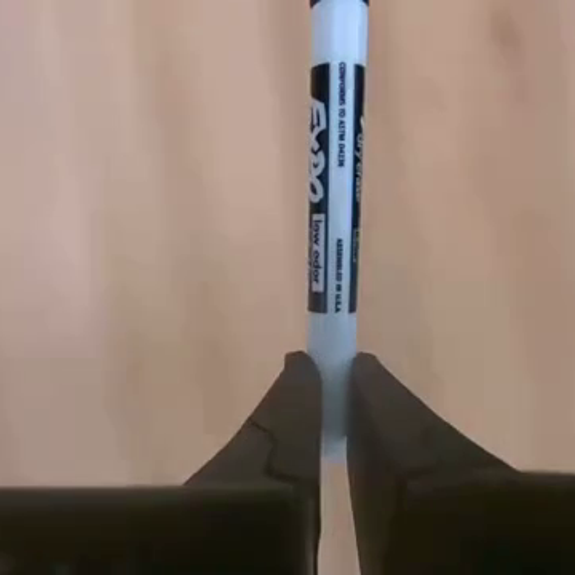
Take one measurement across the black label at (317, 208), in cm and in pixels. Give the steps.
Actual size ≈ 4.5 cm
Edge pixels: (317, 312), (319, 66)
Size in the image = √((319 - 317)² + (312 - 66)²) = 246 px
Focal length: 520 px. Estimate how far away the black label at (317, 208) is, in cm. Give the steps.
Distance = focal length · actual size / size in the image = 520 · 4.5 / 246 = 9.5 cm
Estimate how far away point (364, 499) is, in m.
0.077
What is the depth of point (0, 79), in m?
0.143
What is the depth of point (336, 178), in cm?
9.6
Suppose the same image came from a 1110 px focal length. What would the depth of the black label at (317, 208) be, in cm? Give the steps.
Distance = focal length · actual size / size in the image = 1110 · 4.5 / 246 = 20.3 cm
